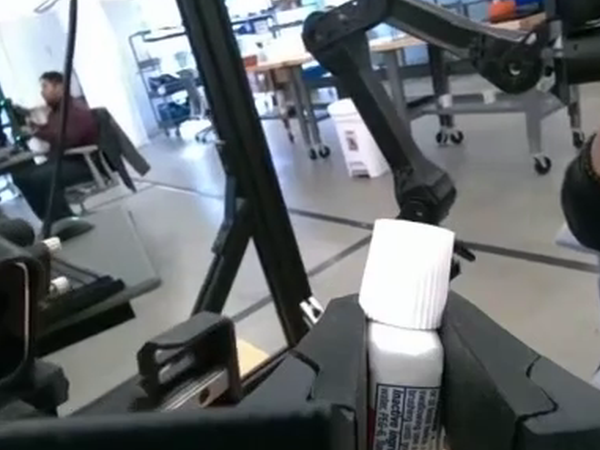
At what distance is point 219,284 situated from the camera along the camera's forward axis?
19.92 inches

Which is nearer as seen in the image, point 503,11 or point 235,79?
point 235,79

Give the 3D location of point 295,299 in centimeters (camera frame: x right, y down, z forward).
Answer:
(-0.3, 8.1, 55.7)

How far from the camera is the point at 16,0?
4.96 meters

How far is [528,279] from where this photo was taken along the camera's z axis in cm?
222.0

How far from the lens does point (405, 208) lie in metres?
0.70

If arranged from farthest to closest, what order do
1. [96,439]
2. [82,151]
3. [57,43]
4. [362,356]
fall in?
[57,43] > [82,151] > [362,356] > [96,439]

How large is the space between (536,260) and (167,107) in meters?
4.21

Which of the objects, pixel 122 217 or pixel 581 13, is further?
pixel 122 217

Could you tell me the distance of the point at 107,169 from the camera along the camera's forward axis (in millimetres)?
4191

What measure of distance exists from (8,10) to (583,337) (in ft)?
17.70

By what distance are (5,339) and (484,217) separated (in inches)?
114.47

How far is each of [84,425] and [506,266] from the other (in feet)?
8.35

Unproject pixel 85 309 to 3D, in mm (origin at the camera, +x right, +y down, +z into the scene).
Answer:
(-317, 126, 800)

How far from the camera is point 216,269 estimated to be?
1.662 feet

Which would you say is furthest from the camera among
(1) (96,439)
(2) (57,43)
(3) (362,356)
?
(2) (57,43)

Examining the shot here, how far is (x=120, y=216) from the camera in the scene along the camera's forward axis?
1.27 metres

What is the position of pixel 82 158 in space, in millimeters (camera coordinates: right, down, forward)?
(-1624, -506, 4027)

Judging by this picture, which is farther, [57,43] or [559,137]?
[57,43]

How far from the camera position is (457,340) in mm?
80

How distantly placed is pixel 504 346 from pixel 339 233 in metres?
3.13

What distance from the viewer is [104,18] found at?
5.22 m

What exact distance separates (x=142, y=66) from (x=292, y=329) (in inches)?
209.04
